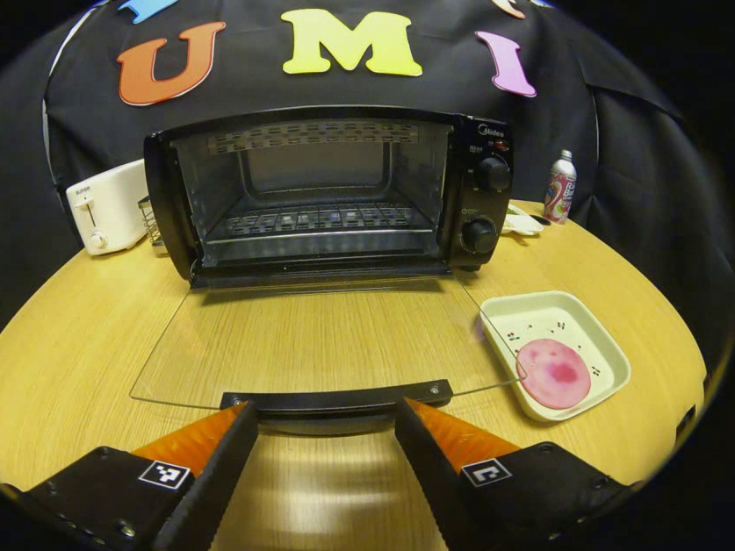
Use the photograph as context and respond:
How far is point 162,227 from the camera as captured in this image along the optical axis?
20.2cm

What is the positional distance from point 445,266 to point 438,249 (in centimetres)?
2.0

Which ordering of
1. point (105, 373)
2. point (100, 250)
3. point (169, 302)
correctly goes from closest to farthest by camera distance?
point (105, 373), point (169, 302), point (100, 250)

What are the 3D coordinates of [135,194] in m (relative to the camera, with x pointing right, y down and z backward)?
(-0.379, -0.166, -0.332)

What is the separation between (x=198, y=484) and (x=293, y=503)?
0.083 meters

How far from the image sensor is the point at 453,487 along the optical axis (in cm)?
6.1

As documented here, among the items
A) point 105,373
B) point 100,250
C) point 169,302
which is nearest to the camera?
point 105,373

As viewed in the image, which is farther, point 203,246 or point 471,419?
point 203,246

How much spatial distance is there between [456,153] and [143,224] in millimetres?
482

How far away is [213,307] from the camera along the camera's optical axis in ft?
0.782

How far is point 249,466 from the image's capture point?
117 millimetres

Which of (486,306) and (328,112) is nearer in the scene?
(328,112)

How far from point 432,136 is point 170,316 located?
314 mm

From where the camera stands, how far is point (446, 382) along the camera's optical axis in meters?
0.162

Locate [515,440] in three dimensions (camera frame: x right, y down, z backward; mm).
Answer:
(104, 120, -137)

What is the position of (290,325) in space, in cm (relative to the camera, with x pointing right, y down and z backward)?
(-6.4, 4.8, -22.3)

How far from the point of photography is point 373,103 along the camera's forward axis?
52.7cm

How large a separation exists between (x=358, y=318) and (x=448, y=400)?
0.112 m

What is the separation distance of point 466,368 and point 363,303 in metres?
0.112

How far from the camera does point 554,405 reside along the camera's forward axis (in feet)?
0.490

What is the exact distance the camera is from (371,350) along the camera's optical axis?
205mm

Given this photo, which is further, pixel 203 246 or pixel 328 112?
pixel 203 246

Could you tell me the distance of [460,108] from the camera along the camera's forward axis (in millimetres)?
553
